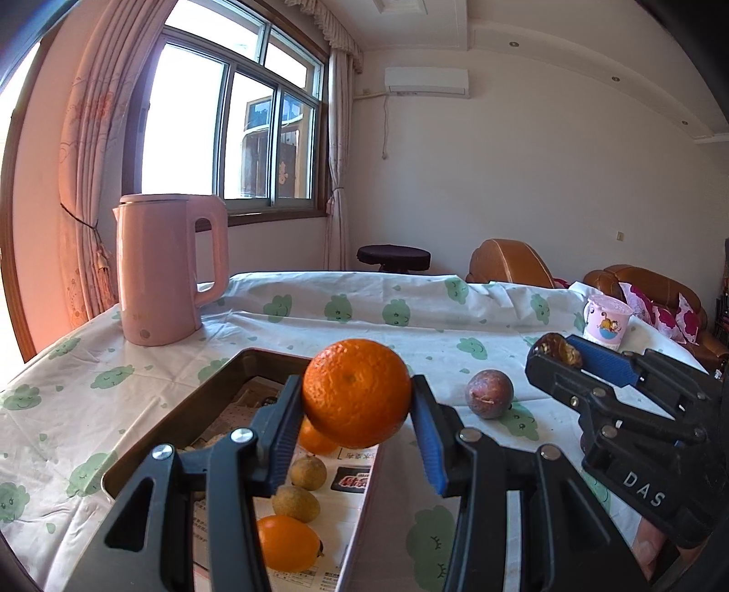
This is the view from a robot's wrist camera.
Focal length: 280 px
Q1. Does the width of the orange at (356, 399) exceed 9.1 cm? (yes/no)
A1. No.

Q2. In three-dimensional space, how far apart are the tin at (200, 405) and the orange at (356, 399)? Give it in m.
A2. 0.168

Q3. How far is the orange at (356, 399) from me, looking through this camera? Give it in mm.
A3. 98

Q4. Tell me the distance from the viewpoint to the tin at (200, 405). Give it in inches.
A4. 7.7

